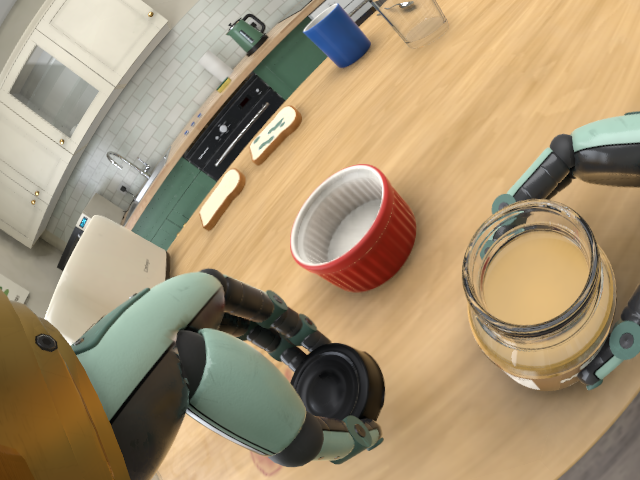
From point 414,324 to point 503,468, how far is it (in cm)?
10.4

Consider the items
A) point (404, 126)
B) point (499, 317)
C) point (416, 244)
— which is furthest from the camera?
point (404, 126)

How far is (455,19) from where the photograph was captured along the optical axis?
35.2 cm

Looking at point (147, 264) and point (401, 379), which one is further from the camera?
point (147, 264)

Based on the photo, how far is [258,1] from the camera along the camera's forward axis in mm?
1825

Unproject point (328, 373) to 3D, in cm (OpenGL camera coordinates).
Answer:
(0.4, -6.2, -14.2)

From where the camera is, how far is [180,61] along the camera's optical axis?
1847 millimetres

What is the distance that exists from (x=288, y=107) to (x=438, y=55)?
302 mm

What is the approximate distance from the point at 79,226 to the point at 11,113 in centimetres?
90.2

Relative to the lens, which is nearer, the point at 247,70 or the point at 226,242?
the point at 226,242

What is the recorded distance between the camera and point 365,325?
0.22 meters

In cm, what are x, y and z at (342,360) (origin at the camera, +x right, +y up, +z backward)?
(1.0, -5.5, -14.1)

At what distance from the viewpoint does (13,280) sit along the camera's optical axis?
1.46 meters

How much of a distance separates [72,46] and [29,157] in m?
0.75

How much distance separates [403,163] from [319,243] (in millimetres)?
104

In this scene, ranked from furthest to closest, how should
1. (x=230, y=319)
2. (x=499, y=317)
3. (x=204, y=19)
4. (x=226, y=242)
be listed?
1. (x=204, y=19)
2. (x=226, y=242)
3. (x=230, y=319)
4. (x=499, y=317)

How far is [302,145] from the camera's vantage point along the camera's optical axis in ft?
1.49

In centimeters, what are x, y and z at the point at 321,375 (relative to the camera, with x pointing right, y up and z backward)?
(0.1, -6.4, -14.4)

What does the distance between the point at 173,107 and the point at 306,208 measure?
7.167ft

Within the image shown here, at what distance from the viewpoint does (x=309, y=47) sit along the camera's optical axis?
1.62m

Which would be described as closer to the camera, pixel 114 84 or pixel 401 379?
pixel 401 379

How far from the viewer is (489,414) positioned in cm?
13.3

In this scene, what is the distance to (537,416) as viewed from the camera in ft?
0.38
